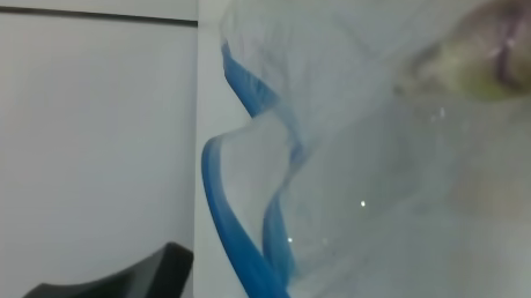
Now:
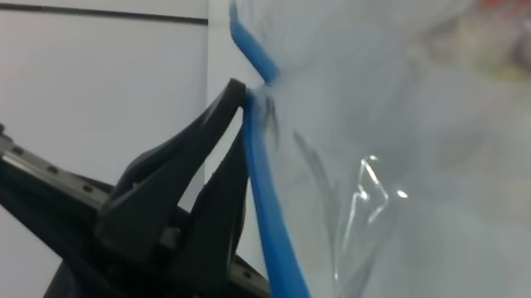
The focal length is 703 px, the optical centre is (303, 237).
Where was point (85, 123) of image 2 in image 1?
[76, 124]
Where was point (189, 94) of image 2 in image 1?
[180, 95]
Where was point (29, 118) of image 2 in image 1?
[20, 120]
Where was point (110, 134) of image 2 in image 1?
[101, 136]
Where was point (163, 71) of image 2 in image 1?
[154, 72]
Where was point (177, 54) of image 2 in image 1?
[168, 56]
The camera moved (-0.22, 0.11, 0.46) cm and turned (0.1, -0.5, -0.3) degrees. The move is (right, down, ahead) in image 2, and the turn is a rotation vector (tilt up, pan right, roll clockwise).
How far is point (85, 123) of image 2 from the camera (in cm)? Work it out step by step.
In image 1: (76, 124)
Lens distortion: small
Without the rotation = (76, 124) rotated by (-0.1, 0.5, 0.3) degrees = (83, 124)
Parallax in x = 83 − 85 = -2 px, too small to triangulate
Depth by eye ≈ 75.8 cm
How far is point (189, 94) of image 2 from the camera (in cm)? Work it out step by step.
In image 1: (180, 95)
Lens distortion: small
Without the rotation = (180, 95) rotated by (-0.1, 0.5, 0.3) degrees = (187, 96)
Parallax in x = 187 − 189 = -2 px, too small to triangulate
Depth by eye ≈ 78.3 cm
